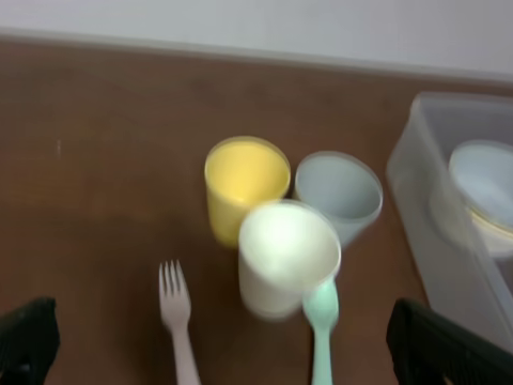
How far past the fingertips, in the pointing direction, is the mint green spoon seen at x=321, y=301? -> 166 mm.
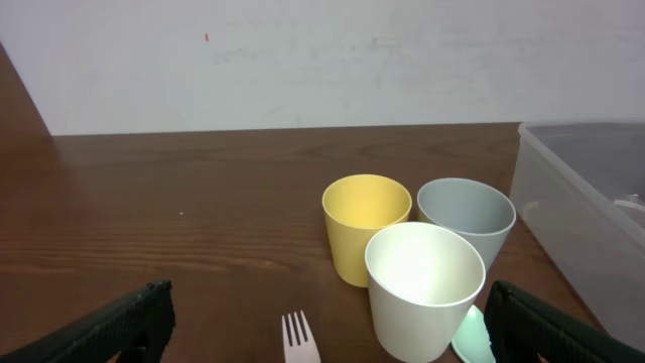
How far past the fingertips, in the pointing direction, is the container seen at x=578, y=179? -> 163 mm.
